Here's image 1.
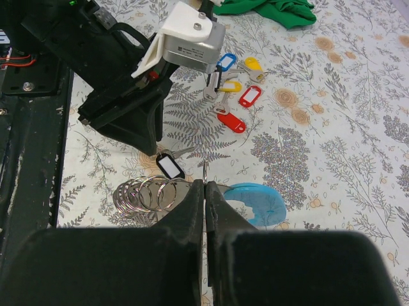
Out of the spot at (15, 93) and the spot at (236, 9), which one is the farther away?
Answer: the spot at (236, 9)
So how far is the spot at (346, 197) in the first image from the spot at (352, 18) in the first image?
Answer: roughly 43.5cm
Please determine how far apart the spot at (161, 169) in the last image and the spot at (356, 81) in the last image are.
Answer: roughly 39.0cm
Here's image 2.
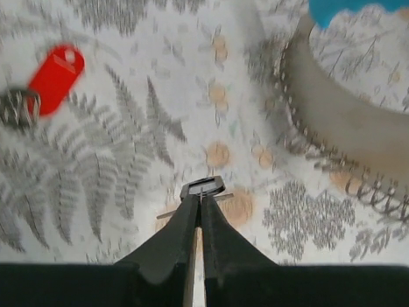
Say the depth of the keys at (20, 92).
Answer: roughly 20.0cm
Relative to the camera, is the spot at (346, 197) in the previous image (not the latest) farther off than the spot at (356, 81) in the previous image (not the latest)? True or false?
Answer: false
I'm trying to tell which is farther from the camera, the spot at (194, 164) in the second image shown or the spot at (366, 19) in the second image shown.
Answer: the spot at (366, 19) in the second image shown
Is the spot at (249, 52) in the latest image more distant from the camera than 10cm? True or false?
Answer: true
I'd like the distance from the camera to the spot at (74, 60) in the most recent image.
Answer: roughly 21.2cm
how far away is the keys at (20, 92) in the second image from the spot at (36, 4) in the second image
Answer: roughly 5.6cm
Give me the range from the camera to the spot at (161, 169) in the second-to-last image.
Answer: roughly 32.6cm
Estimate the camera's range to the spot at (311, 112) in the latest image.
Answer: roughly 25.8cm
